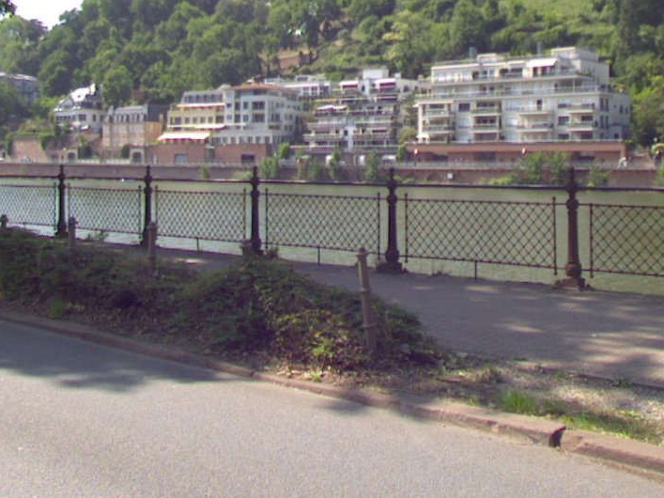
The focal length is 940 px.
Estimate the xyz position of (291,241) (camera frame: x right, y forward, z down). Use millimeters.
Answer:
(-572, 13234, -116)

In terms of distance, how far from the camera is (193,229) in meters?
14.3

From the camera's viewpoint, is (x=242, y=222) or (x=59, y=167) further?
(x=59, y=167)

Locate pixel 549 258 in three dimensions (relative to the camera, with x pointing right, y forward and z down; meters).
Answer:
(2.41, 10.49, 0.09)

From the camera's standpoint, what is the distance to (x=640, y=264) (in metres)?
9.75

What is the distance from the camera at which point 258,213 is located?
13.5 m

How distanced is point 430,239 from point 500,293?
1425 mm

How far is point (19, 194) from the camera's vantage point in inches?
696

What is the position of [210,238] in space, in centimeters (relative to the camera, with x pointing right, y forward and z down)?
(-182, 1414, -18)

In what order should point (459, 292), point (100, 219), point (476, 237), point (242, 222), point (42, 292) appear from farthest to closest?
1. point (100, 219)
2. point (242, 222)
3. point (476, 237)
4. point (459, 292)
5. point (42, 292)

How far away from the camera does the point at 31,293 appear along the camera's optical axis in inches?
386

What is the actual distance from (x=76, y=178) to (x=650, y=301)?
1041cm

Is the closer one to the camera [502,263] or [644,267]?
[644,267]

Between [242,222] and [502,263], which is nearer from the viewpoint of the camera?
[502,263]

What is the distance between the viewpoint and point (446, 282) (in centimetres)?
1108

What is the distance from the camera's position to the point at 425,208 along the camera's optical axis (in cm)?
1151

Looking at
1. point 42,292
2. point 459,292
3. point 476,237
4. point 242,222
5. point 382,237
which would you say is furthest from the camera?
point 242,222

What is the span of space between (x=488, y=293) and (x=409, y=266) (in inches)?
69.0

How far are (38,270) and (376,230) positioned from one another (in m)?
4.17

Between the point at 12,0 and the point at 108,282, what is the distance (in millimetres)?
23022

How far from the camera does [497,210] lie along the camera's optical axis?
10750mm

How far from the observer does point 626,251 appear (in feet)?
31.9

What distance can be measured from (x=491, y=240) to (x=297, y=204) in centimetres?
317
